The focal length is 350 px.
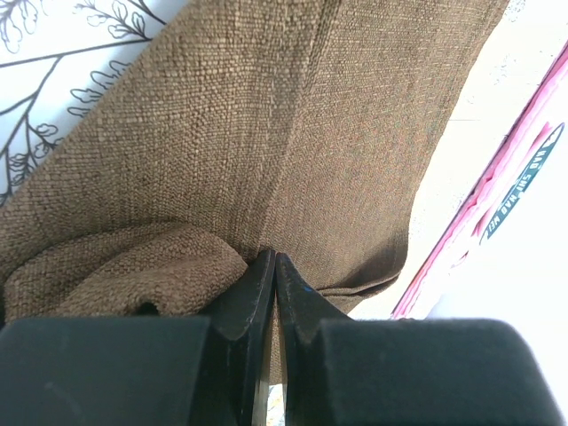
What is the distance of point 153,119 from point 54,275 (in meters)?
0.043

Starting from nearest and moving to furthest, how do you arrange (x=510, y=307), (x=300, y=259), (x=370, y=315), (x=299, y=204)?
(x=299, y=204), (x=300, y=259), (x=370, y=315), (x=510, y=307)

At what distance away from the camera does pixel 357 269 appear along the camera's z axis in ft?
0.803

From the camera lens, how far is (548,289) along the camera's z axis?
662mm

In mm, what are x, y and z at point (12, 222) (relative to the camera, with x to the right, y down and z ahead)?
(-56, 1, 72)

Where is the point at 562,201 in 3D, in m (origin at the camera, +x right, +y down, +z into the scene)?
(0.533, -0.027, 0.642)

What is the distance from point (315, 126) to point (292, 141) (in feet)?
0.040

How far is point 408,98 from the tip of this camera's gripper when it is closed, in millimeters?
101

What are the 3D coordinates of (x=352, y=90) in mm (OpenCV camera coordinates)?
(29, -48, 133)

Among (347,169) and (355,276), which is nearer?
(347,169)

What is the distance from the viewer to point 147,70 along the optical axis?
0.246ft

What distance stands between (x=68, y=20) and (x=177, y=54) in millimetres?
22

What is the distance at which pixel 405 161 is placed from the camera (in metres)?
0.205

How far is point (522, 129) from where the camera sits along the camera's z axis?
0.371 meters

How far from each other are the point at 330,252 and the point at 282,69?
117 millimetres

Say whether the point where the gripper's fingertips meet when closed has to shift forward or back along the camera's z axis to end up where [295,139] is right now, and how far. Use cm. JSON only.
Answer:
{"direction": "back", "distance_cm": 2.6}

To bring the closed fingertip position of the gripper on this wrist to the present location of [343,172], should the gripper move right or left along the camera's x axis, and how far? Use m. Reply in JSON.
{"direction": "right", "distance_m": 0.032}

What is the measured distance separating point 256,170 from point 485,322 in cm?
9.2

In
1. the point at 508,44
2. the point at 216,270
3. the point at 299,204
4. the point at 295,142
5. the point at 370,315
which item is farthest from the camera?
the point at 370,315

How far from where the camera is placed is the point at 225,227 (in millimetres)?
122

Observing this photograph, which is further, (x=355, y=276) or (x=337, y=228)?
(x=355, y=276)

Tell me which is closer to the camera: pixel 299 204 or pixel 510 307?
pixel 299 204

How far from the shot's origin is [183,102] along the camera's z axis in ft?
0.281

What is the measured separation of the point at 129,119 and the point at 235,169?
0.127 ft

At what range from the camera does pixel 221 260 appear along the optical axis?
0.346ft

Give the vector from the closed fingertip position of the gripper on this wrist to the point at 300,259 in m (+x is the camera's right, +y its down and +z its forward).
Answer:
(0.013, 0.004, 0.026)

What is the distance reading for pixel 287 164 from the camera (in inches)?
5.04
